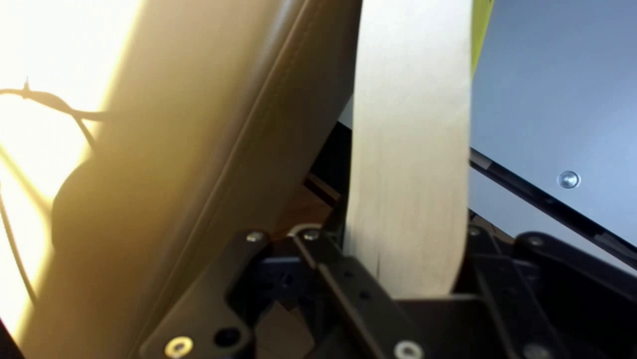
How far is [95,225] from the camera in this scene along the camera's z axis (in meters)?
0.217

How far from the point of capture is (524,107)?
1.171 m

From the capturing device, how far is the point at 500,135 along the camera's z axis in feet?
4.051

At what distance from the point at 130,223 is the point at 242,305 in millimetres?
131

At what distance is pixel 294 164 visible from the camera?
0.776 feet

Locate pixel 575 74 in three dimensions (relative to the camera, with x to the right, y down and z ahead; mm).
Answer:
(750, -311, 1078)

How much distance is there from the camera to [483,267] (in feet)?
0.353

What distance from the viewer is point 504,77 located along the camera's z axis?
1.182 m

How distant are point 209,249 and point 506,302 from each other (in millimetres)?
168

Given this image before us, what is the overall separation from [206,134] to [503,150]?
1.260 meters

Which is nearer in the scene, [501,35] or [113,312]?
[113,312]

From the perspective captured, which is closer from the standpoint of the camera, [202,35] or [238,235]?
[238,235]

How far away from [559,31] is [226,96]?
49.05 inches

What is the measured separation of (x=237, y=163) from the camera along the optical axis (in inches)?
7.50

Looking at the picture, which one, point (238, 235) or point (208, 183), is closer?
point (238, 235)

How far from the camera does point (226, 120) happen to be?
178 mm

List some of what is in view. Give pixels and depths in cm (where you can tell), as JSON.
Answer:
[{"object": "grey-blue panel", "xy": [553, 100], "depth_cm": 112.3}, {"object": "chair", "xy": [193, 129], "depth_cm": 18.3}, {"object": "yellow book", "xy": [481, 30]}]

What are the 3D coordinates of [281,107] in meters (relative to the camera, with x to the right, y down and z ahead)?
(-0.021, -0.038, 0.192)
